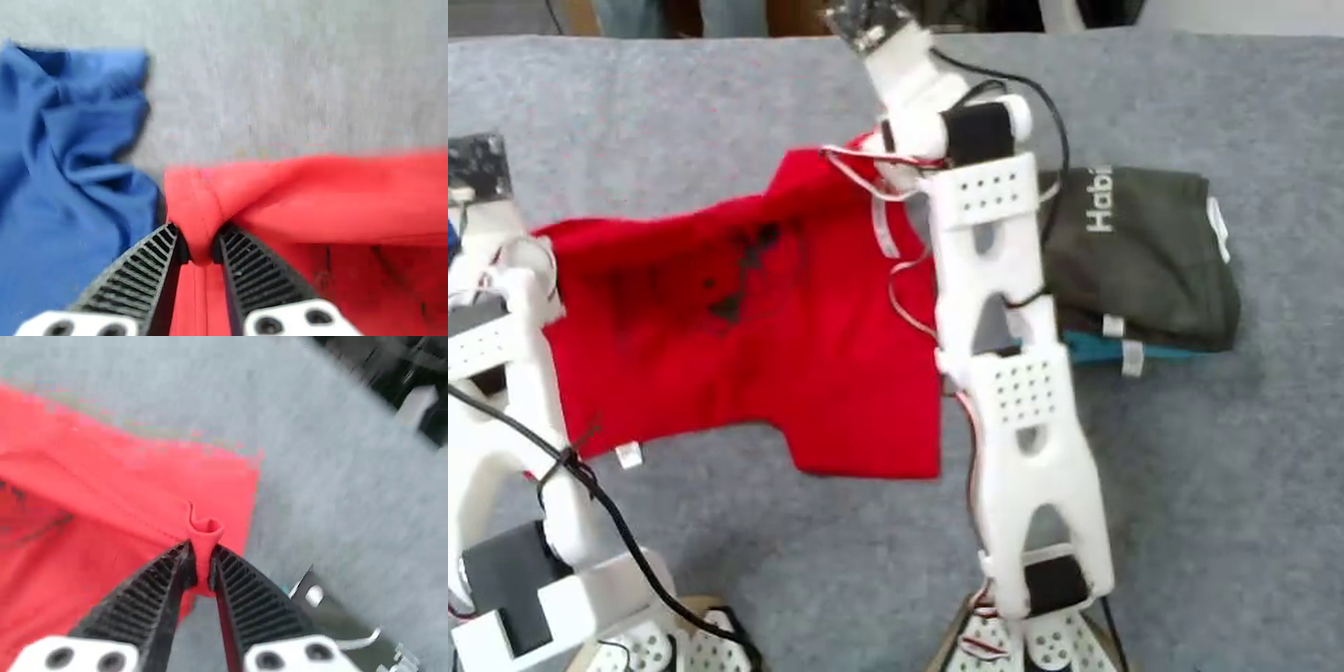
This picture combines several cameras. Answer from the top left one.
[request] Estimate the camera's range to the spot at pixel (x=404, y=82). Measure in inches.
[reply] 8.7 in
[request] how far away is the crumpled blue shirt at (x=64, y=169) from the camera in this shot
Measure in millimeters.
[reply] 208 mm
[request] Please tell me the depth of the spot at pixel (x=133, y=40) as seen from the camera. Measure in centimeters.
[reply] 27.1 cm
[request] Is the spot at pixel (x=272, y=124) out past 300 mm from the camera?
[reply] no
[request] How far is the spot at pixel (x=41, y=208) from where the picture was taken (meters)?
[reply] 0.224 m
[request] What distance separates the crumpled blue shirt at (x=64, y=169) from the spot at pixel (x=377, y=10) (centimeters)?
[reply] 25.6 cm
